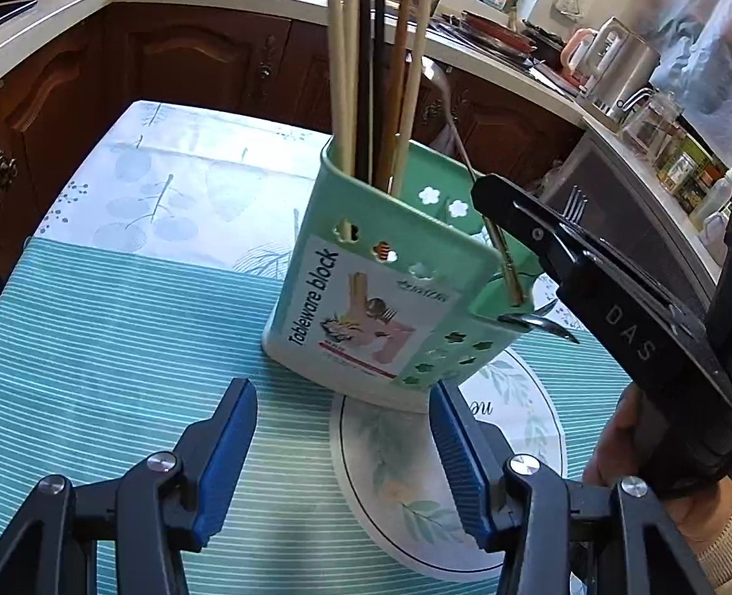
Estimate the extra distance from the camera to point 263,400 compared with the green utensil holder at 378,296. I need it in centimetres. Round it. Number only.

5

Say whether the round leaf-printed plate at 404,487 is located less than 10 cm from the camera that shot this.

no

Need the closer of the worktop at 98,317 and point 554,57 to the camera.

worktop at 98,317

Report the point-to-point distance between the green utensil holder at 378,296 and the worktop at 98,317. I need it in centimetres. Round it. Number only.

18

